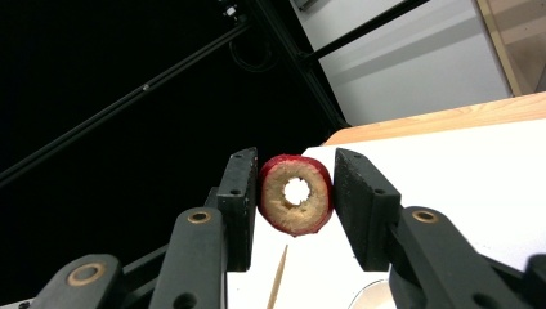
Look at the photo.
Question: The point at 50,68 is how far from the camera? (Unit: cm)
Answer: 100.2

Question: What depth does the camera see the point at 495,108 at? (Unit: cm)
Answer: 38.6

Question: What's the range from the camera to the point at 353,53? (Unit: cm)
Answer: 162.4

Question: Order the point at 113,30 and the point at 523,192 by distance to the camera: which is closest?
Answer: point at 523,192

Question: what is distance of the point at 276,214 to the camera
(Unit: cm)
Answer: 8.5

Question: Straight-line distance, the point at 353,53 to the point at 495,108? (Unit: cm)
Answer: 135.3

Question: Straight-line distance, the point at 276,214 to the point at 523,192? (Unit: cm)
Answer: 27.0

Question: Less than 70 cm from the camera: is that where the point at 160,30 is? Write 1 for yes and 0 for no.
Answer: 0

